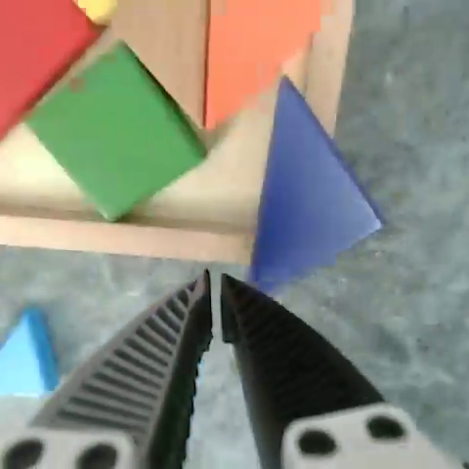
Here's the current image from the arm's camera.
**Question:** When the wrist drifts left in the image from above the dark blue triangle at (315,214), is it going away from or toward the green square at (111,127)?
**Answer:** Toward

**Question:** If pixel rows were numbered from the bottom of the photo upward, which of the dark blue triangle at (315,214) or the green square at (111,127) would sit on a lower-numbered row?
**Answer:** The dark blue triangle

**Question:** Would a rightward swipe starting at the dark blue triangle at (315,214), as seen by the camera, head toward the green square at (111,127)?
**Answer:** No

